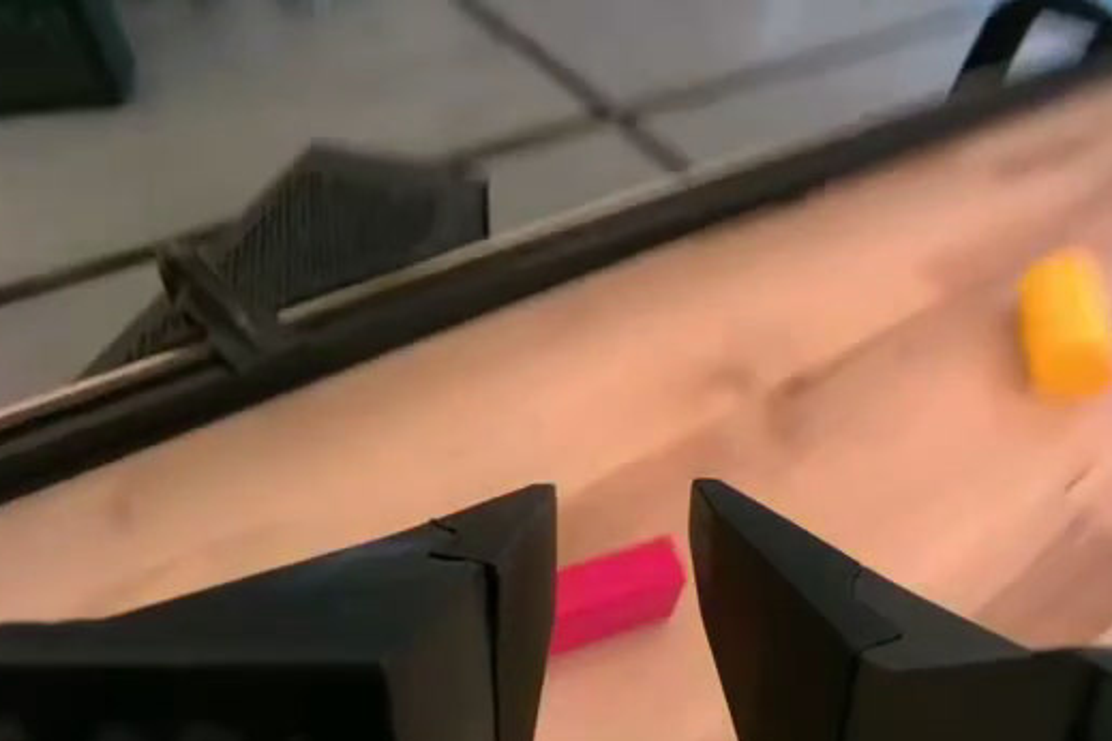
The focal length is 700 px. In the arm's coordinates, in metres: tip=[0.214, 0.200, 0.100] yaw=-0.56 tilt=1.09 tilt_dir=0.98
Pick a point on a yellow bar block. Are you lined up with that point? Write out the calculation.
Yellow bar block: at (1072, 343)
Going straight down, the gripper lands at: (572, 736)
Gap right in the picture ≈ 0.197 m
Gap up in the picture ≈ 0.139 m
Picture right, in the arm's axes = (cos(yaw), sin(yaw)) = (cos(-0.56), sin(-0.56)) = (0.847, -0.531)
Picture up, in the arm's axes = (-sin(yaw), cos(yaw)) = (0.531, 0.847)
Move = gap right × picture right + gap up × picture up = 0.197 × (0.847, -0.531) + 0.139 × (0.531, 0.847) = (0.241, 0.013) m
New position = tip + move = (0.214, 0.200) + (0.241, 0.013) = (0.455, 0.213) m
Length of the move = √(0.241² + 0.013²) = 0.241 m
Lined up (within 0.02 m)? 0.241 ≥ 0.02, so no
